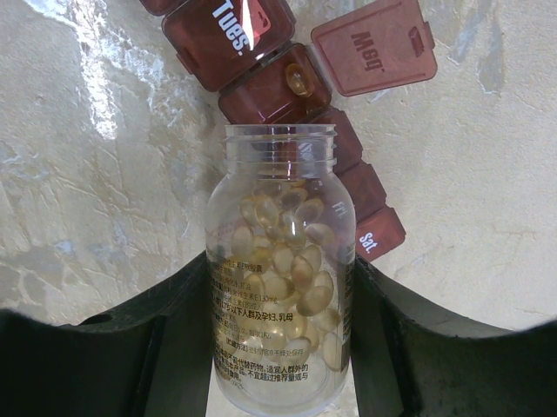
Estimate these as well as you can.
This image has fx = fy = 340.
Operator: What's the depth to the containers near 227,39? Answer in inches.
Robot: 4.5 in
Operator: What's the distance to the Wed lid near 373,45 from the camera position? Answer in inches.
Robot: 4.3 in
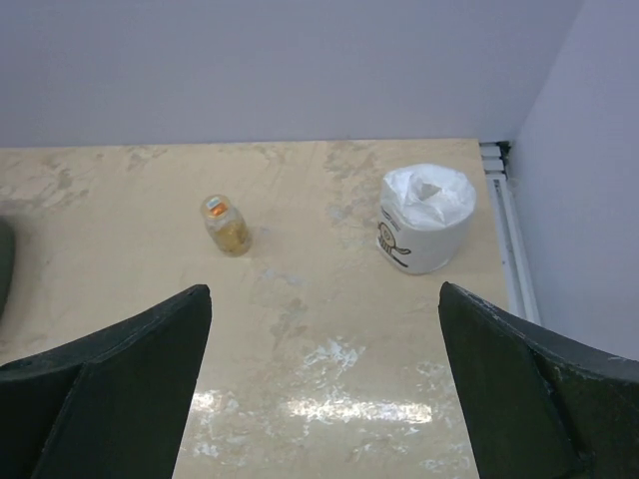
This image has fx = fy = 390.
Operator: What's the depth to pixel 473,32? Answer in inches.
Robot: 19.4 in
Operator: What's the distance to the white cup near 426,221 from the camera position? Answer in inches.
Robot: 17.4 in
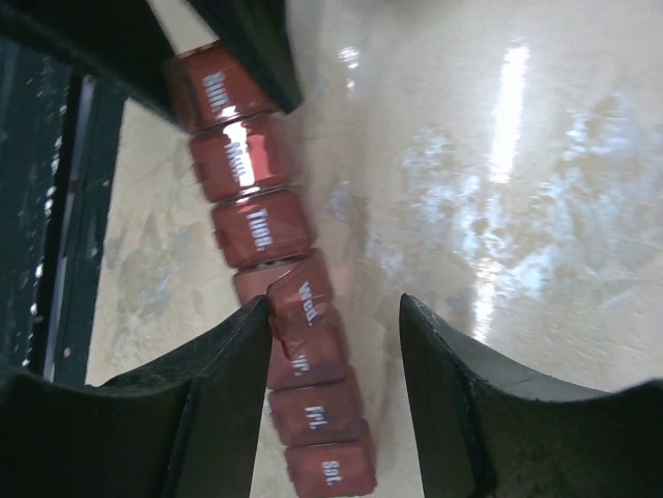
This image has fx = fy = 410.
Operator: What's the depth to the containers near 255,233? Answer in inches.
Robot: 6.4 in
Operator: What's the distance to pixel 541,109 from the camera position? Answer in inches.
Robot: 7.7 in
